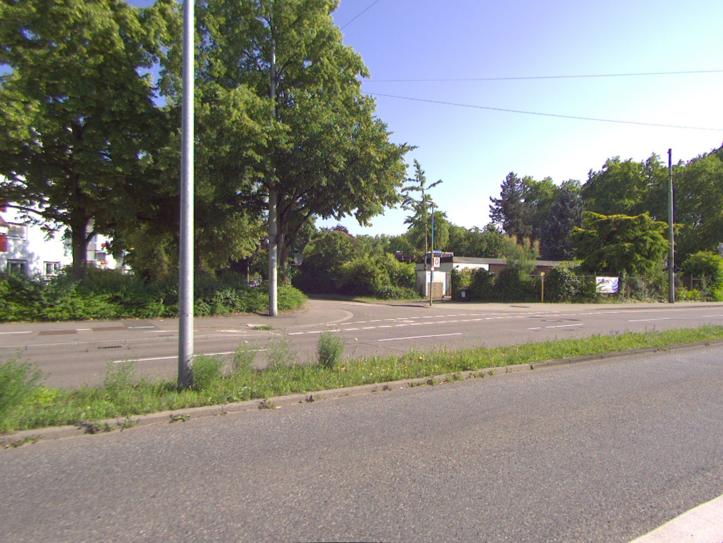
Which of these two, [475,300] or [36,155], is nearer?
[36,155]

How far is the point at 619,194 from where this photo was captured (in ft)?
242

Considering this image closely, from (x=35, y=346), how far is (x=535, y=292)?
27.8 m

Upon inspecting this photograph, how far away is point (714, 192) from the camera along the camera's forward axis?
198 ft

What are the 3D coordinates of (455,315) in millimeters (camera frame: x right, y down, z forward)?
(3871, 1752, 18508)

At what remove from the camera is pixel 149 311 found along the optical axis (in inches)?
616

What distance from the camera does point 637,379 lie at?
662 cm

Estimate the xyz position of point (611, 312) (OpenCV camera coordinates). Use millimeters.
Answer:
(10986, 1758, 19922)

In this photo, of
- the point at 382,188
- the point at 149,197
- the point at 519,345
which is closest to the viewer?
the point at 519,345

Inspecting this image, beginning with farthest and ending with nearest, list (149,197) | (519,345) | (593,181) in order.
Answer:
(593,181) → (149,197) → (519,345)

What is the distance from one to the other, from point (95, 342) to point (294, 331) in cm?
526

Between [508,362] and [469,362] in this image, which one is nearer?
[469,362]

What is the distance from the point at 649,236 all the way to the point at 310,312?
84.0 feet

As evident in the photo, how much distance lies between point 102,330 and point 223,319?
4278mm

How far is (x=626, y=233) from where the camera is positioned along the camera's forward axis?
104 feet

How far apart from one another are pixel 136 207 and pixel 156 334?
1251 centimetres

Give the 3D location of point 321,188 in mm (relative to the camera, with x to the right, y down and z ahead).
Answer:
(-1566, -3083, 17144)

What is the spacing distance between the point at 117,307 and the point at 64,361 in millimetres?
7794

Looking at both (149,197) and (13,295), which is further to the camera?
(149,197)

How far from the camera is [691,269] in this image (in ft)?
125

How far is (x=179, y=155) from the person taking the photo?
5.19m

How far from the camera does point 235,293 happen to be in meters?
17.9

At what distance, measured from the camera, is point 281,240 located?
1996cm
